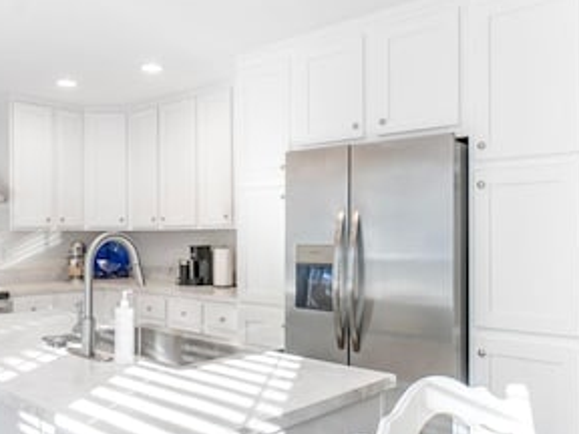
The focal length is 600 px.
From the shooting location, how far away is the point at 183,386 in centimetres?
151

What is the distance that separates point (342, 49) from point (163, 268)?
2.70 meters

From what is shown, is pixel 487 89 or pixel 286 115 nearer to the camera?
pixel 487 89

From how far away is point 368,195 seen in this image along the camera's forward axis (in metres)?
2.90

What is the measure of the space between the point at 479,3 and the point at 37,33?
2.19m

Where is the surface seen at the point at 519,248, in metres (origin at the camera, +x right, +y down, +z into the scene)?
(0.94, 0.14, 2.67)

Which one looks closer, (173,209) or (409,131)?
(409,131)

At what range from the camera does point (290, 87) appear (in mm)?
3396

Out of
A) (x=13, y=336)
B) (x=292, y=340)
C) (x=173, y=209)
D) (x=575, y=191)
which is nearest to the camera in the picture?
(x=13, y=336)

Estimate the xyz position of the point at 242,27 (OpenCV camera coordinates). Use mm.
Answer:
(-264, -996, 3188)

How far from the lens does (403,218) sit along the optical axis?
2.79 meters

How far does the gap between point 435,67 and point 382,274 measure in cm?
98

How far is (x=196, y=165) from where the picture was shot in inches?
174

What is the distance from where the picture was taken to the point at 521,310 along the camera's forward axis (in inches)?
104

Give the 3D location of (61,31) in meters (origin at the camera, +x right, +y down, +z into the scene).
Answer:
(-1.23, -1.00, 3.10)

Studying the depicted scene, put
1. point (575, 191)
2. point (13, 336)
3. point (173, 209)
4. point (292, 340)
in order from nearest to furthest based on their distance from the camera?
point (13, 336)
point (575, 191)
point (292, 340)
point (173, 209)

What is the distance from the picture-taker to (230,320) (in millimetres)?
3732

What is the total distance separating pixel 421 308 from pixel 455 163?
64cm

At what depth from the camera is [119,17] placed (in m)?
2.96

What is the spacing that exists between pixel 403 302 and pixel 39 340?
158 centimetres

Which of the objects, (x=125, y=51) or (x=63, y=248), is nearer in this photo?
(x=125, y=51)

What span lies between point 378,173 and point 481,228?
0.50m

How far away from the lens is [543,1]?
2.66 m
